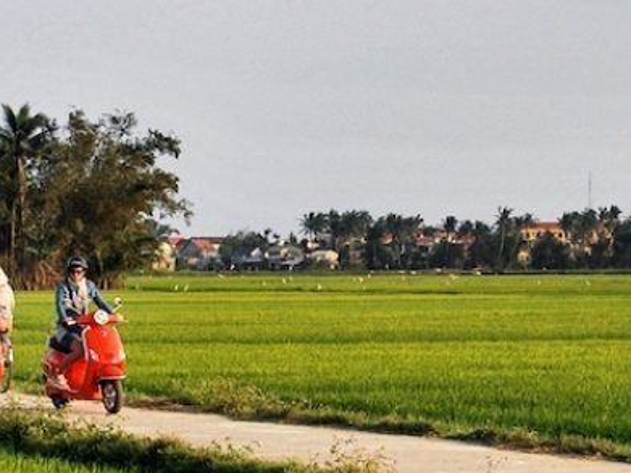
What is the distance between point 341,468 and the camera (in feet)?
39.1

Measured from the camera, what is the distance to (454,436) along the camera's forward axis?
54.5 feet

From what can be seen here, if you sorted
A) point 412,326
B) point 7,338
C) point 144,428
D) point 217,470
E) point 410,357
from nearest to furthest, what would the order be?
point 217,470 → point 144,428 → point 7,338 → point 410,357 → point 412,326

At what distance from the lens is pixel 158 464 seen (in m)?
14.1

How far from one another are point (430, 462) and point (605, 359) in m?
16.4

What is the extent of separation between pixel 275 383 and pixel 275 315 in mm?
31657

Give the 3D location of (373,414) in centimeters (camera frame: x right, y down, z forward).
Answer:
(63, 191, 1915)

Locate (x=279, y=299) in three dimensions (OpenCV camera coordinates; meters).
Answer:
(-1.57, 2.79, 78.59)

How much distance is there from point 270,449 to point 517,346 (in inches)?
802

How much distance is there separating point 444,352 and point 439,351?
2.05 feet

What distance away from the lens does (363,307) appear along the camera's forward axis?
212 ft

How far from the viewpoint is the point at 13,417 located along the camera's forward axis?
54.9 feet

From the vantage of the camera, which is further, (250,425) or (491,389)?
(491,389)

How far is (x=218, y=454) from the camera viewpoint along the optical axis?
13.7 m

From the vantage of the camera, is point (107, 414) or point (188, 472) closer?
point (188, 472)

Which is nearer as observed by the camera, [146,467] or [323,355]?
[146,467]

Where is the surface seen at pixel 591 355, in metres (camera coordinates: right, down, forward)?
(4.84, 2.09, 31.23)

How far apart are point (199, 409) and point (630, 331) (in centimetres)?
2459

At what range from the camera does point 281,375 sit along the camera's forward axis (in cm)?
2557

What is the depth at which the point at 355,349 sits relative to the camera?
33559mm

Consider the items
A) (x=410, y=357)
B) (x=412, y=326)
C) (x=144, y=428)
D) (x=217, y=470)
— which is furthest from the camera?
(x=412, y=326)

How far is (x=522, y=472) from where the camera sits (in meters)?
13.5

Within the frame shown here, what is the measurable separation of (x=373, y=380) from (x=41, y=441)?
9.12 metres
